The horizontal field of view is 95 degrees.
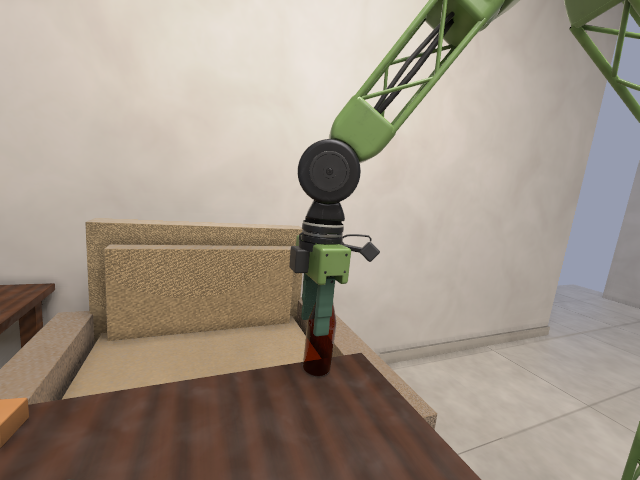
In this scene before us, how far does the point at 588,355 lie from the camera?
228.3 cm

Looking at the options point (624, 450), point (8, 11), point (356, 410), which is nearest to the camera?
point (356, 410)

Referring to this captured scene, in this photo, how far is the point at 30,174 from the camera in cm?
106.9

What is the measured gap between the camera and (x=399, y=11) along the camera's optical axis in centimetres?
149.5

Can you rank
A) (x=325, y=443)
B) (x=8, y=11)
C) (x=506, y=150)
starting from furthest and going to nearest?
1. (x=506, y=150)
2. (x=8, y=11)
3. (x=325, y=443)

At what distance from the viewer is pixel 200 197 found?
4.277 feet

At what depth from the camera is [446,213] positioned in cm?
188.2

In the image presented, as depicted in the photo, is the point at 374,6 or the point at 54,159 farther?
the point at 374,6

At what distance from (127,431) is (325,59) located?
1537 mm

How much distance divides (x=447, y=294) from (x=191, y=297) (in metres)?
1.691

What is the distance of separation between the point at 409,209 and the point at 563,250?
5.560 feet

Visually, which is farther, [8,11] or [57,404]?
[8,11]

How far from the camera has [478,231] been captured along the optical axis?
2.027m

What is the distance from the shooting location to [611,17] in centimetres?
212.9

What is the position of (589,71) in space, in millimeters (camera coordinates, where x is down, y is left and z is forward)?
(-1243, -1987, 2151)

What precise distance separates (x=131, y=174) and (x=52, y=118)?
0.981 ft

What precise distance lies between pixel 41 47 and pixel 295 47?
0.939 m

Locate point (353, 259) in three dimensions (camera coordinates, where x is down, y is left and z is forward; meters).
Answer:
(0.112, -0.193, 1.677)

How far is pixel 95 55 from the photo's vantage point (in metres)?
1.075

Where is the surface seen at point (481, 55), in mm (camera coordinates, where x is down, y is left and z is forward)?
(-1105, -967, 1747)

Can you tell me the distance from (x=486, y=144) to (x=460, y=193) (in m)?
0.363

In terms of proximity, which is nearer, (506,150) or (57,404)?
(57,404)

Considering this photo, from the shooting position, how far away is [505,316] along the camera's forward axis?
2333 mm
